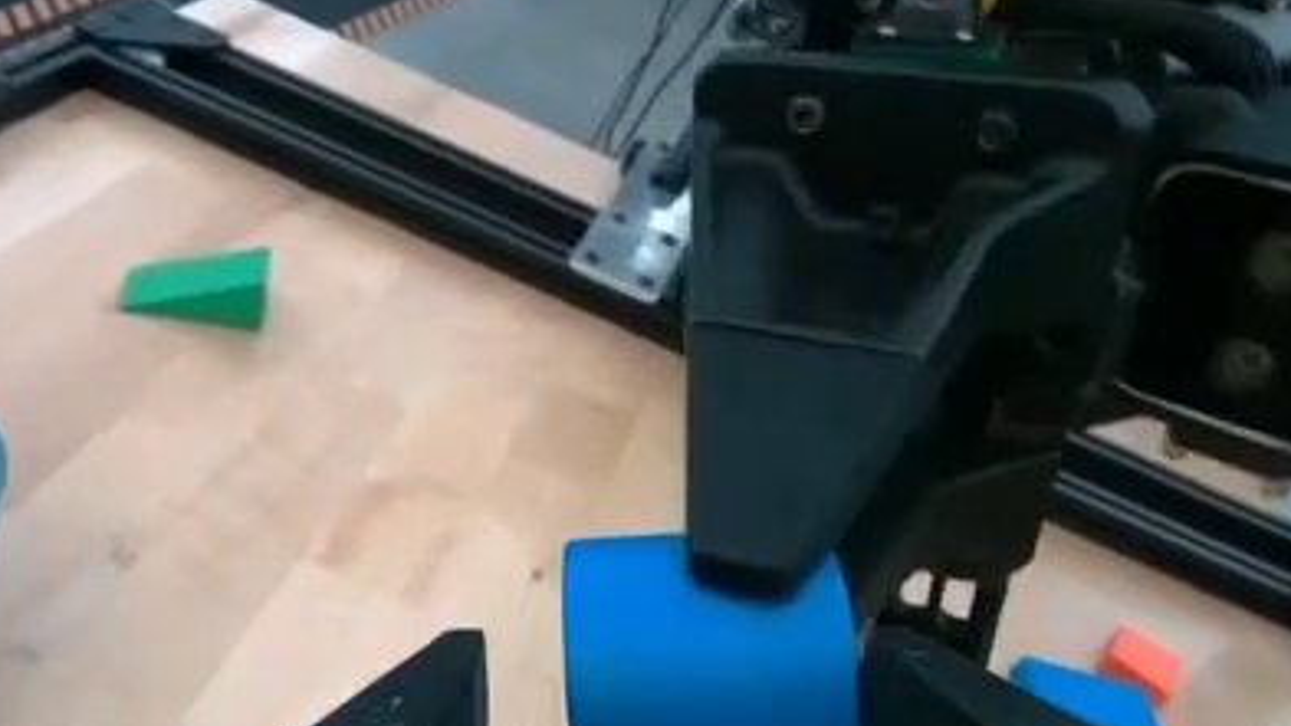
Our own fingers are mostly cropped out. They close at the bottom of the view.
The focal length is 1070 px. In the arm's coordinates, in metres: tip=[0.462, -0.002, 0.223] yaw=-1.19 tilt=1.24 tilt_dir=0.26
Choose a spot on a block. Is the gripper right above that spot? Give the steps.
Block: at (202, 287)
Spot straight below the gripper: (668, 695)
Error right in the image ≈ -0.118 m
Error up in the image ≈ 0.342 m
Image right, in the arm's axes = (cos(yaw), sin(yaw)) = (cos(-1.19), sin(-1.19)) = (0.372, -0.928)
Image up, in the arm's axes = (-sin(yaw), cos(yaw)) = (0.928, 0.372)
Move = error right * image right + error up * image up = -0.118 * (0.372, -0.928) + 0.342 * (0.928, 0.372) = (0.273, 0.237) m
Goal = tip + move = (0.462, -0.002) + (0.273, 0.237) = (0.735, 0.235) m
Length of the move = sqrt(0.273^2 + 0.237^2) = 0.362 m
Lined up (within 0.02 m)? 0.362 >= 0.02, so no
